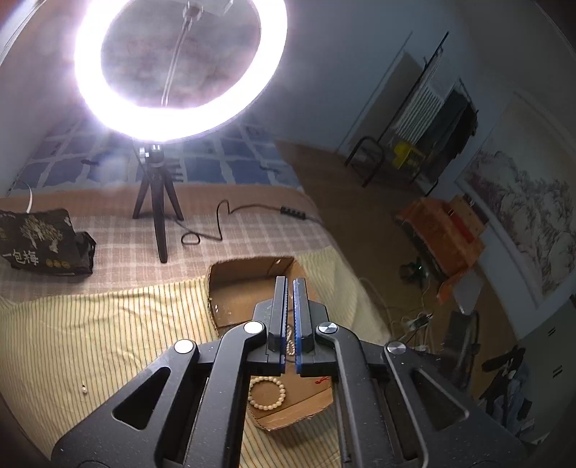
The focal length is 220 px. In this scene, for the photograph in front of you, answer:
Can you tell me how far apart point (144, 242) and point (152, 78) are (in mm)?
293

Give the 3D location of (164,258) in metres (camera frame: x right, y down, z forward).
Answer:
(-0.224, 0.056, 0.355)

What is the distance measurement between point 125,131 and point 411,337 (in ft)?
3.927

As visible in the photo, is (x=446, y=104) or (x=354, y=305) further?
(x=446, y=104)

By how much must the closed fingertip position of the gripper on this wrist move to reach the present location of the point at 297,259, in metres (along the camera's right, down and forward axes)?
(0.021, 0.036, 0.358)

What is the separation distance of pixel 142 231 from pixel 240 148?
1.697 ft

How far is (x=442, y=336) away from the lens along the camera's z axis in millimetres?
974

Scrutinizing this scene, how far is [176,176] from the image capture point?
53.4 centimetres

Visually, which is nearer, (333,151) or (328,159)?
(328,159)

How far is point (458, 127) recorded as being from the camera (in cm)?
153.9

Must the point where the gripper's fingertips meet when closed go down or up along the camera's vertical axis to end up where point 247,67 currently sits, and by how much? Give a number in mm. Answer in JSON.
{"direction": "up", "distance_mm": 232}

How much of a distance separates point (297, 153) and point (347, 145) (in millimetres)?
693

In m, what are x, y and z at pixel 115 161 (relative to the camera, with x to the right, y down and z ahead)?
(-0.480, -0.183, 0.460)

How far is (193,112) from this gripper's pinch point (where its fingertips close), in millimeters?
243

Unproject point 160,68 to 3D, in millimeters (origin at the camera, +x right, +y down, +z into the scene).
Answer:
(-149, -185, 176)

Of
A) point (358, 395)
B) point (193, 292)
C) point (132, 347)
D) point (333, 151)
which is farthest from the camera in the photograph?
point (333, 151)

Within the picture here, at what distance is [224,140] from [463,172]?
319.6 cm

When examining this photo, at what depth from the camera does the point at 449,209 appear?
1.555 m

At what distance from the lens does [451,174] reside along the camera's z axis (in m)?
2.523

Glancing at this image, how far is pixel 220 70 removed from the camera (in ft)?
0.692

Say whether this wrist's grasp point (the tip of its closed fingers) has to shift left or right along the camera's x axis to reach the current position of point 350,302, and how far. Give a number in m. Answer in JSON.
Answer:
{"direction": "right", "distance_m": 0.138}

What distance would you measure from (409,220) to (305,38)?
5.186ft

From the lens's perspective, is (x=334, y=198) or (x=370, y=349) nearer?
(x=370, y=349)

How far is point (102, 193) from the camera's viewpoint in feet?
1.212

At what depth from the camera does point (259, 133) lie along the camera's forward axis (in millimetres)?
956

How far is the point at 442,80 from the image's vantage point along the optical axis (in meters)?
1.285

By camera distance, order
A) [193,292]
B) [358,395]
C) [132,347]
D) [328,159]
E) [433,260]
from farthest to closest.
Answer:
[328,159] > [433,260] > [193,292] > [132,347] > [358,395]
